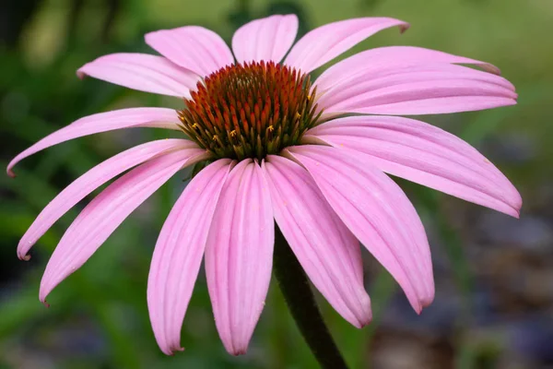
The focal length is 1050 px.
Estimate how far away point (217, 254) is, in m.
0.200
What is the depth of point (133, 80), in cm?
26.5
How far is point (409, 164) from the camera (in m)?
0.210
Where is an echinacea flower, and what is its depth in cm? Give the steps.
Position in the image: (280, 166)
Endpoints: (26, 232), (512, 103)
Size in the image = √((512 − 26)² + (232 − 103)²) = 503 px
True size ≈ 10.5 cm
Distance from the camera = focal length × true size ÷ size in the image = 1050 × 10.5 ÷ 503 = 21.9 cm
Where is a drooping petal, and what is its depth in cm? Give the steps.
Position in the image: (422, 157)
Endpoints: (319, 125), (520, 196)
Size in the image = √((520 − 319)² + (196 − 125)²) = 213 px
True size ≈ 4.3 cm
Distance from the camera = focal length × true size ÷ size in the image = 1050 × 4.3 ÷ 213 = 21.2 cm
